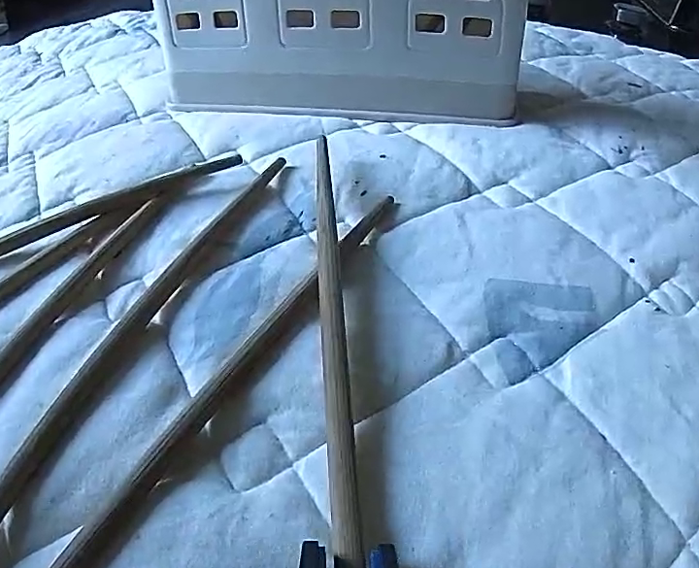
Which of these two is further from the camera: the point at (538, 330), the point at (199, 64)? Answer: The point at (199, 64).
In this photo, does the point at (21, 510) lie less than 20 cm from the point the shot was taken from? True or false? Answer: True.
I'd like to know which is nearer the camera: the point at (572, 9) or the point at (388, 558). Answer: The point at (388, 558).
